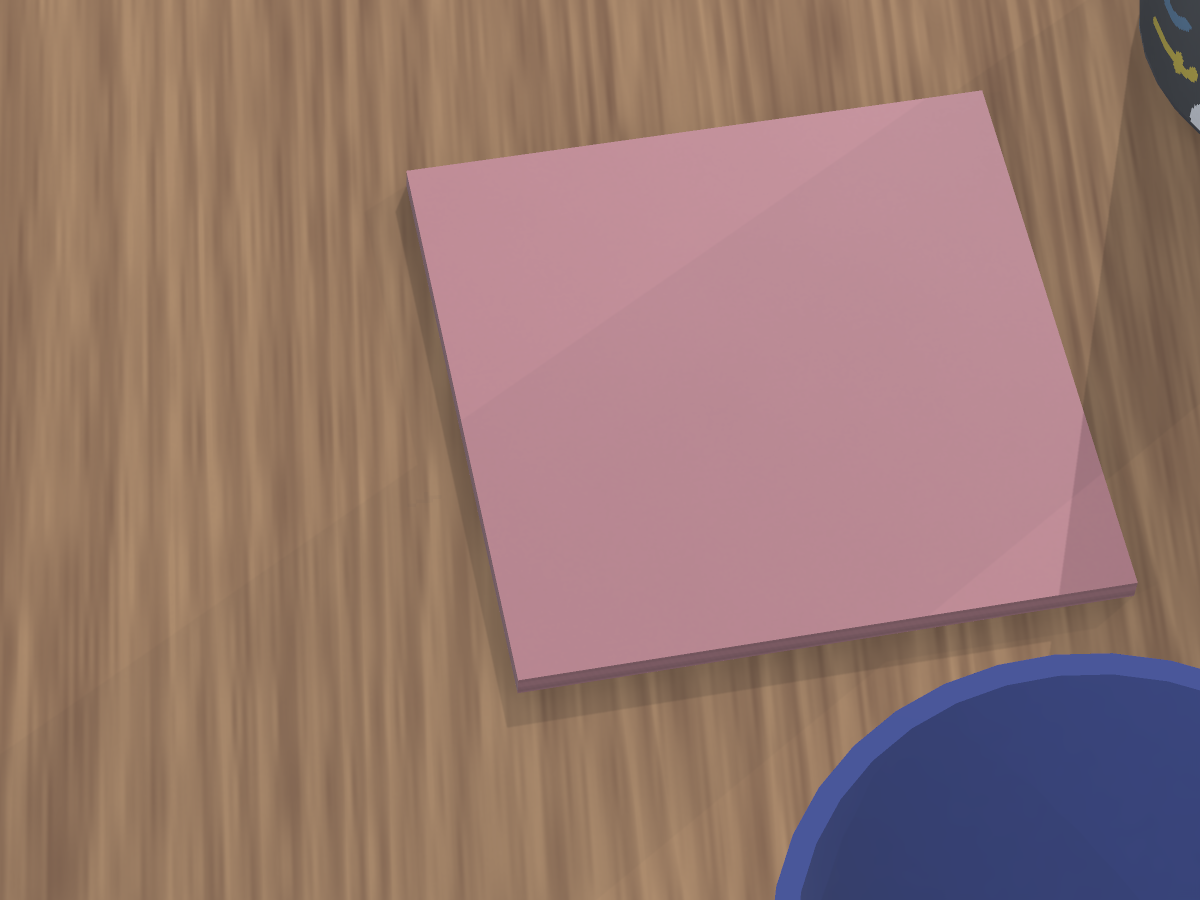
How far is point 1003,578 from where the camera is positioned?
0.62 metres

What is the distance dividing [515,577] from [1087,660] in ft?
0.43

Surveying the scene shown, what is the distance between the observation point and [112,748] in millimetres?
606

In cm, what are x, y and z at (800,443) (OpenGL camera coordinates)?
(3.1, 0.1, -63.4)

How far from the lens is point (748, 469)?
63.1 cm

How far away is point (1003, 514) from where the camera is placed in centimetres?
62.9

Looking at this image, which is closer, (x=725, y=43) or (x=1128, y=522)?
(x=1128, y=522)

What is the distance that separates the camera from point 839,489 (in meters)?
0.63

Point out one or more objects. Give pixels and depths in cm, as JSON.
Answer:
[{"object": "tile", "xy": [760, 390], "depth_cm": 63.9}]

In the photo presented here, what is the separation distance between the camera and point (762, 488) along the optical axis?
63.0 centimetres

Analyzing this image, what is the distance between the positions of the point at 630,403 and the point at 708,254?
31mm

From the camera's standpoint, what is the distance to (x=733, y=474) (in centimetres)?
63.1

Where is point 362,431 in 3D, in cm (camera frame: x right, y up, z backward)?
(-3.6, 0.3, -63.7)

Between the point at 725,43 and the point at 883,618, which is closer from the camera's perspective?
the point at 883,618

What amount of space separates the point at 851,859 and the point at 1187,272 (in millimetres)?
180

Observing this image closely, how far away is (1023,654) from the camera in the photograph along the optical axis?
62.0cm

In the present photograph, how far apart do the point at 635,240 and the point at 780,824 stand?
4.06 inches
